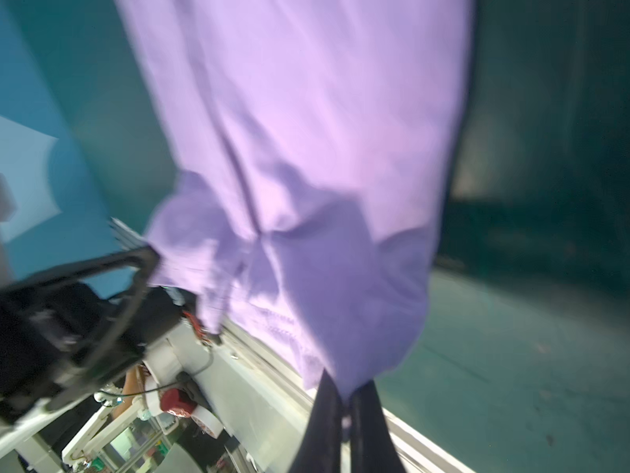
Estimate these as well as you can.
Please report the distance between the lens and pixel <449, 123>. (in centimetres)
Roughly 8 cm from the viewpoint.
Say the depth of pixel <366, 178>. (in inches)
Roughly 4 in from the viewpoint.
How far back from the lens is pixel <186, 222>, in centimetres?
It's 18 cm away.
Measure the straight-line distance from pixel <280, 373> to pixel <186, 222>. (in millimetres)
Estimated: 189 mm.
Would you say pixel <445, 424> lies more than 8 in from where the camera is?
no
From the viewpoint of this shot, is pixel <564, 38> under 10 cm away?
yes
